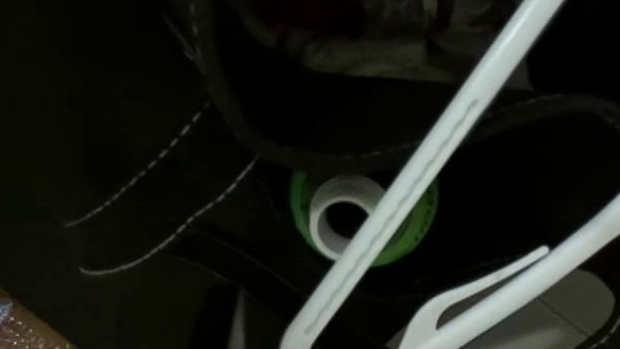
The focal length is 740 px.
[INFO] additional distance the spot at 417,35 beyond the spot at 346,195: 22.3 cm
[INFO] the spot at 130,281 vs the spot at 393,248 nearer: the spot at 393,248
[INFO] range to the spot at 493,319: 27.3 cm
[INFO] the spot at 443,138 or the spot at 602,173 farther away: the spot at 602,173
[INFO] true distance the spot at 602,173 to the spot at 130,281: 36.5 cm
